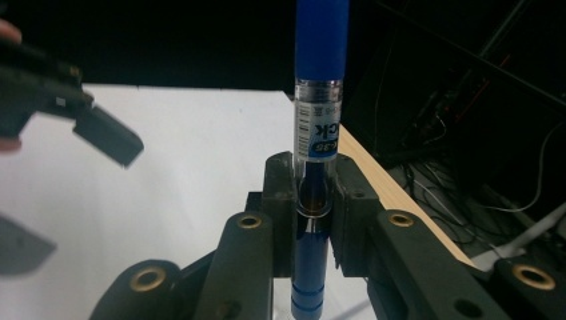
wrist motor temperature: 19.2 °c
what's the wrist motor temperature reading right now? 19.2 °c
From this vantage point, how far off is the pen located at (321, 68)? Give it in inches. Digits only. 2.7
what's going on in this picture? a dark robot gripper is holding a blue pen with a clear section upright over a white tabletop, with a dark area and some cables in the background.
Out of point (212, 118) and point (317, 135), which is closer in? point (317, 135)
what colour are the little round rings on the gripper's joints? they're a brassy gold colour.
